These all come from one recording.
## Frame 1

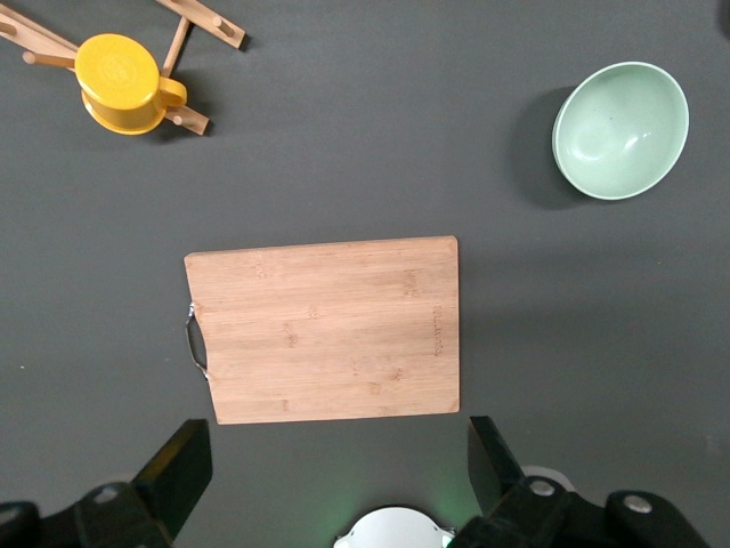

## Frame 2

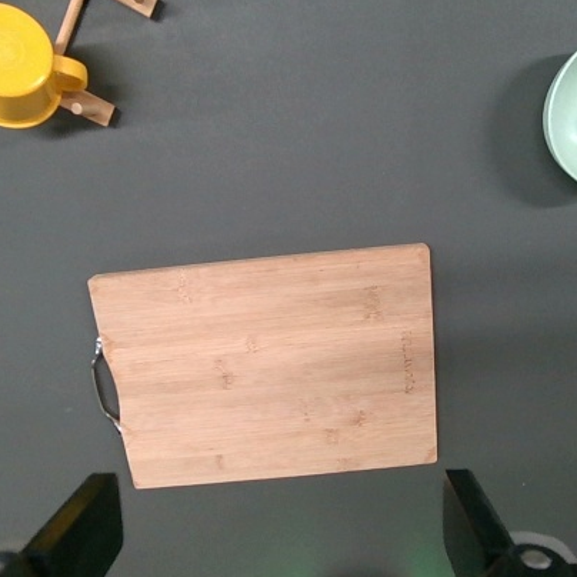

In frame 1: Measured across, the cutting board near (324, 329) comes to 327 millimeters.
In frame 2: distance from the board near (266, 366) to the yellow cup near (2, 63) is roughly 337 millimeters
